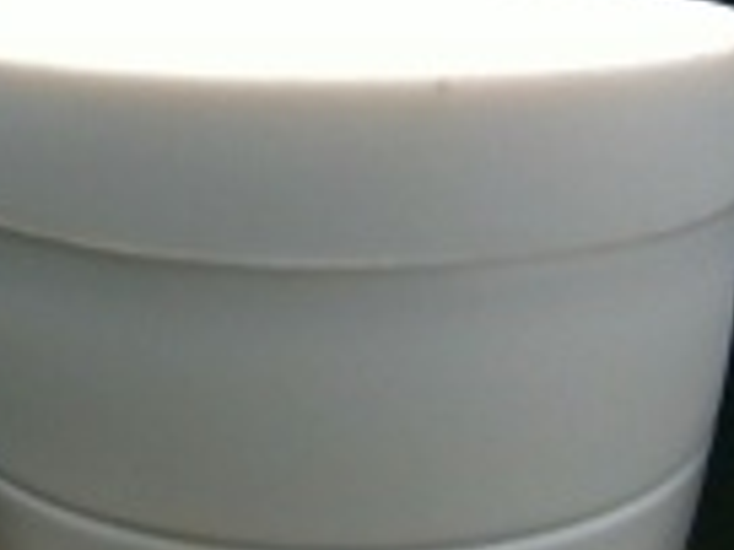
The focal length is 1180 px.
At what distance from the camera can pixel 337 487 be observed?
0.07 m

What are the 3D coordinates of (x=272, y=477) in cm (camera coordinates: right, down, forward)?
(-0.6, 1.2, 6.9)

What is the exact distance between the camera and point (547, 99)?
0.07 metres

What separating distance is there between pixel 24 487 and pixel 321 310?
25mm

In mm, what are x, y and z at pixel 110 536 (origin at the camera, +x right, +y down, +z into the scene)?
(-16, 16, 72)

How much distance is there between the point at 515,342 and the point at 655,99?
0.052 ft

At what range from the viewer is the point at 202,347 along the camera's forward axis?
66mm

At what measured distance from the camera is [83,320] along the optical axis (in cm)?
6.8

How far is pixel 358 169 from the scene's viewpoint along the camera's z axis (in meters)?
0.06

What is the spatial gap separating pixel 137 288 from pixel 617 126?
0.03 m

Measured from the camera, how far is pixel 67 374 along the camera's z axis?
0.07 meters

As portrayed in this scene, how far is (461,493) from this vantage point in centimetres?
7.1

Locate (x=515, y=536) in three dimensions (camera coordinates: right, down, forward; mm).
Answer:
(9, 16, 74)

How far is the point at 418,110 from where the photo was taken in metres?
0.06

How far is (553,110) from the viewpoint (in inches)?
2.55

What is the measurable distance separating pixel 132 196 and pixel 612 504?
3.6cm
